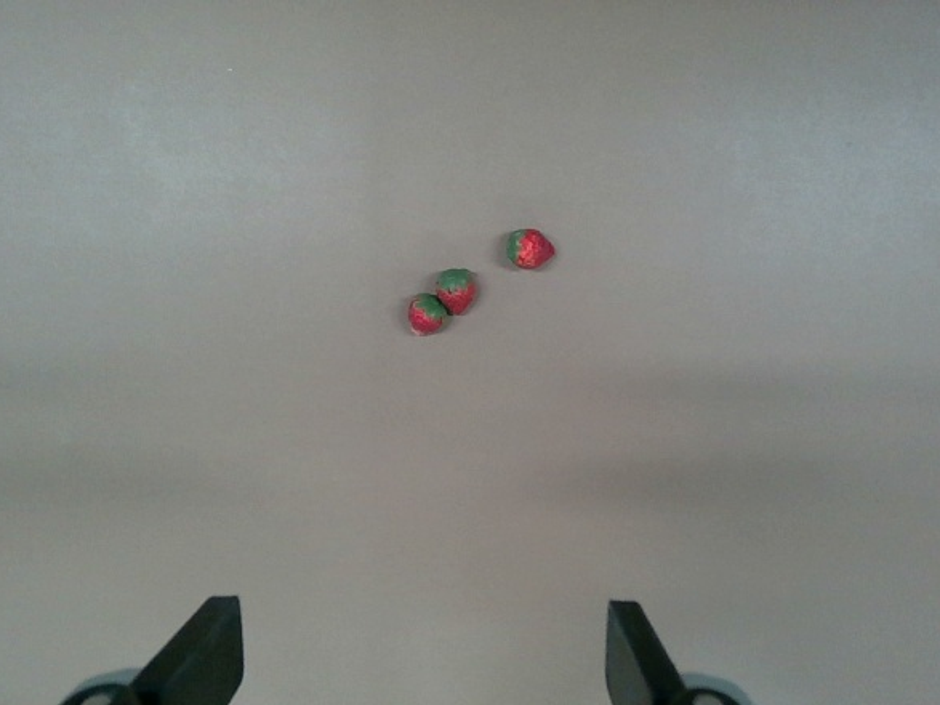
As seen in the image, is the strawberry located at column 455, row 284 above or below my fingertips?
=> Above.
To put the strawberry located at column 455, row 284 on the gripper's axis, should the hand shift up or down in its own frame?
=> Up.
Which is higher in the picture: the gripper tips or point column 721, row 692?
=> The gripper tips.
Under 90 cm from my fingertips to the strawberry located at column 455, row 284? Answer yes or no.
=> Yes.
